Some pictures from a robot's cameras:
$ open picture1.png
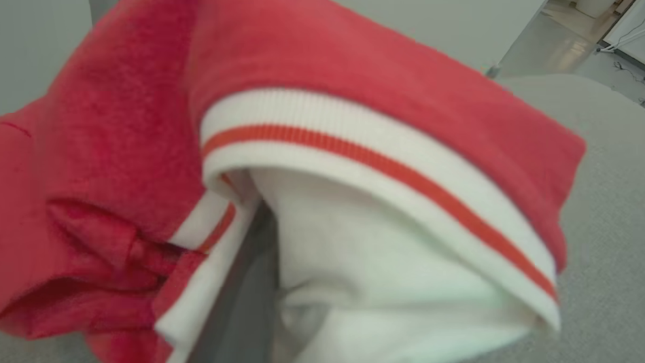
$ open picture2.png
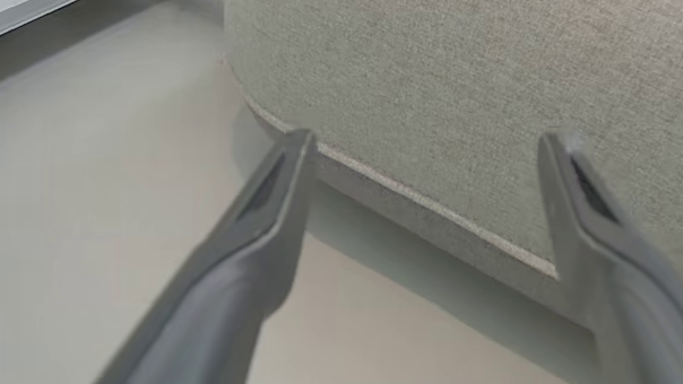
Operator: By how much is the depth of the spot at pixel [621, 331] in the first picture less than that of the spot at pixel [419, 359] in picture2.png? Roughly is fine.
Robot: 17cm
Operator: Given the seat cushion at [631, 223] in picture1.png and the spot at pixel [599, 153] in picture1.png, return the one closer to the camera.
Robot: the seat cushion at [631, 223] in picture1.png
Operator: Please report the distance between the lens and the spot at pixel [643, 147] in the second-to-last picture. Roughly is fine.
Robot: 49cm
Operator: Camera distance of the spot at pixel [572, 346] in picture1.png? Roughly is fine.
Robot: 21cm
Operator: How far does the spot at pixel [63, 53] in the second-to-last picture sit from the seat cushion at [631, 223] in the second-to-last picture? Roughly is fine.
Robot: 66cm
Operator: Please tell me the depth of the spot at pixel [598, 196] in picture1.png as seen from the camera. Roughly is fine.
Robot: 35cm
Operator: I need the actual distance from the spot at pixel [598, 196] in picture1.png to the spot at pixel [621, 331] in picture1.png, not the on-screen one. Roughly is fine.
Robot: 16cm
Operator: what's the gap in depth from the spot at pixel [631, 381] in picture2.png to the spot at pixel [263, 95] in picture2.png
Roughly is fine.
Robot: 30cm
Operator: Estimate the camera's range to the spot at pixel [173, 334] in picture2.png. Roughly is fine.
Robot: 7cm
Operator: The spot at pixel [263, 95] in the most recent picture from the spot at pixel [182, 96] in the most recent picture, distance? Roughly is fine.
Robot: 21cm
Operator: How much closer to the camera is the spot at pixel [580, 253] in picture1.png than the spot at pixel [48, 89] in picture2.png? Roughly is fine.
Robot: 26cm
